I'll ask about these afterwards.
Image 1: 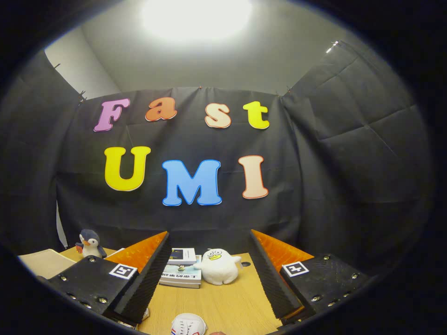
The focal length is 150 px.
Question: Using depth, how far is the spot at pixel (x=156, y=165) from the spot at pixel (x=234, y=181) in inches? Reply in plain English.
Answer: 19.3 inches

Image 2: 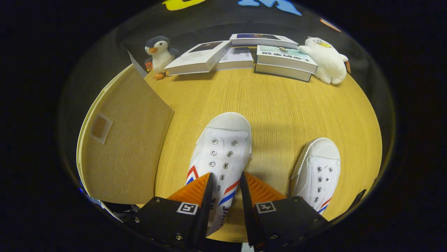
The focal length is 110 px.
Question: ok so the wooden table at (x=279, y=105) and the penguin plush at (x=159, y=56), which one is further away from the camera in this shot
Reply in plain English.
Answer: The penguin plush is further.

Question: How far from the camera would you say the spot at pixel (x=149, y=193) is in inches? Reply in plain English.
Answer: The depth is 6.4 inches.

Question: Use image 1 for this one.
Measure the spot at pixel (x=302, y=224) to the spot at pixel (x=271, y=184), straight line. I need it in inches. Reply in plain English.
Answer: ~14.7 inches

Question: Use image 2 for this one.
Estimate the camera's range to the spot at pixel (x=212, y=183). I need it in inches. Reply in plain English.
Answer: The camera is 5.1 inches from the spot at pixel (x=212, y=183).

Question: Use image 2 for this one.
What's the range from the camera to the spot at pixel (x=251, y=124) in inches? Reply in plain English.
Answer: Roughly 8.9 inches from the viewpoint.

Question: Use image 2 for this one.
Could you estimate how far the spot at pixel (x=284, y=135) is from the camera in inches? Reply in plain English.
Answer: Maybe 7.9 inches.

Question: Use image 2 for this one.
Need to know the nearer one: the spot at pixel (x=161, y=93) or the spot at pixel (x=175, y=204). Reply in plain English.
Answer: The closer one is the spot at pixel (x=175, y=204).

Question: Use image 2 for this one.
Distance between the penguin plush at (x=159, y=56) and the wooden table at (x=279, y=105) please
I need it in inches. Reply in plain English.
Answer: That's roughly 18.4 inches.

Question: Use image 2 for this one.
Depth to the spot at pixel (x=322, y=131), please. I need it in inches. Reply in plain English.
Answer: About 7.3 inches.

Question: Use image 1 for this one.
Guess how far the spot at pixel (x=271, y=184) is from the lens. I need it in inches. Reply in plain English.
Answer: About 38.0 inches from the camera.

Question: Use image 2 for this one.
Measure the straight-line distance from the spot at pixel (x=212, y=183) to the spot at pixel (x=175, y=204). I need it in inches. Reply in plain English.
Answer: Roughly 2.8 inches in a straight line.

